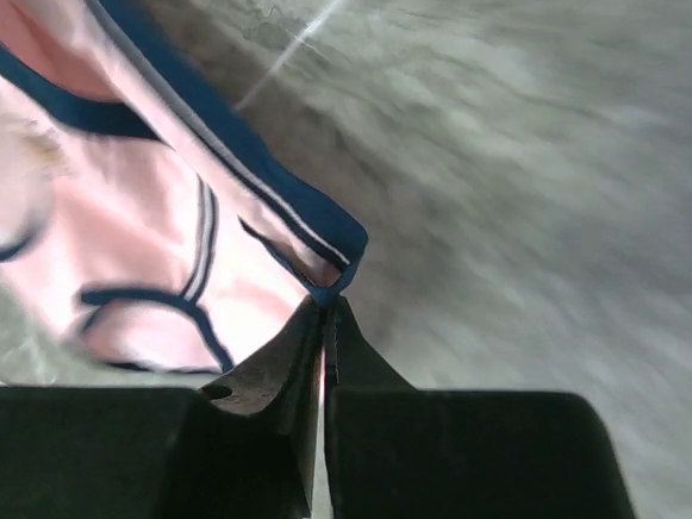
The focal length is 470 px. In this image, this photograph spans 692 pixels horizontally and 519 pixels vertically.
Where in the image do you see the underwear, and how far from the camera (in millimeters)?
[143,226], 217 millimeters

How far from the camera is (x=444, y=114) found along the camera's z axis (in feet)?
0.54

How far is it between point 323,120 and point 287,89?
1.8 centimetres

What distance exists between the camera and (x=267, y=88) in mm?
180

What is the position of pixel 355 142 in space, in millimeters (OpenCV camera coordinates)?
(4, -45, 180)

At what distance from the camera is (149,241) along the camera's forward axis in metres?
0.22

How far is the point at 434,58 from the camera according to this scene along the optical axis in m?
0.16

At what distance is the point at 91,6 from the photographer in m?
0.18

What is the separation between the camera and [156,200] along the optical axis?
0.21 meters

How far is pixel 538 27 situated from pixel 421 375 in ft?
0.51

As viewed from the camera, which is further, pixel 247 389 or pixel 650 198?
pixel 650 198

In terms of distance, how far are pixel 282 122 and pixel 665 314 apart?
0.17 meters

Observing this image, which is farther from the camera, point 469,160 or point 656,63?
point 469,160

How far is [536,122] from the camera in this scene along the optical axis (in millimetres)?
158

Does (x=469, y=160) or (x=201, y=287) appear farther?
(x=201, y=287)

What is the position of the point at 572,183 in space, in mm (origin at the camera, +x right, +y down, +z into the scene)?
(80, -27, 164)

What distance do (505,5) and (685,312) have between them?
12.9cm

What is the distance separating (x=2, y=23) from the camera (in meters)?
0.19
